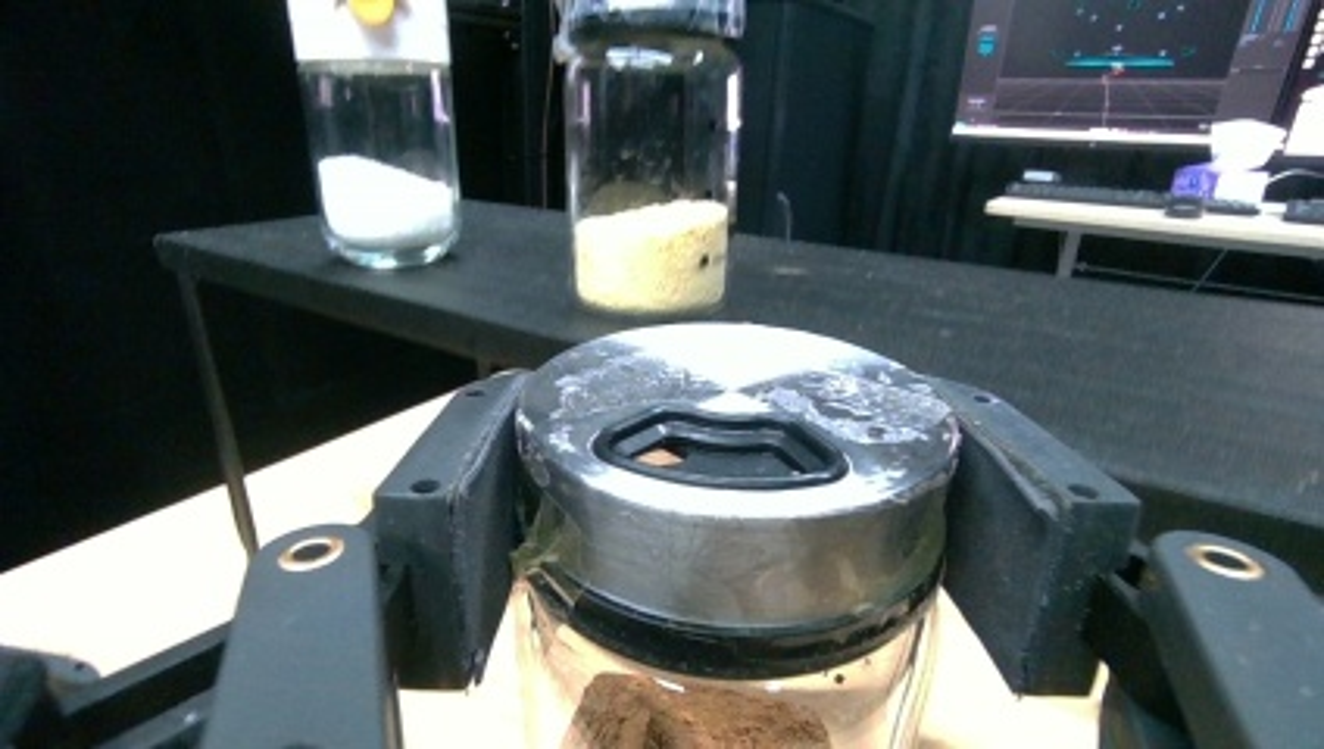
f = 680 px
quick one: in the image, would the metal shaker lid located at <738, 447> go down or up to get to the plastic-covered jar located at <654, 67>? Up
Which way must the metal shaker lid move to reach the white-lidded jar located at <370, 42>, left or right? Left
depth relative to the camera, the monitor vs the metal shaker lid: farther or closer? Farther
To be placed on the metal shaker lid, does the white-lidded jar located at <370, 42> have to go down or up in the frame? Down
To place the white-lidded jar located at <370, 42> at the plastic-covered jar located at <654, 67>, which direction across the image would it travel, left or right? Right
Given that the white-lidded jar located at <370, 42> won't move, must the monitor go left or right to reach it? Left
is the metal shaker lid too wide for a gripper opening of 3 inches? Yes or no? No
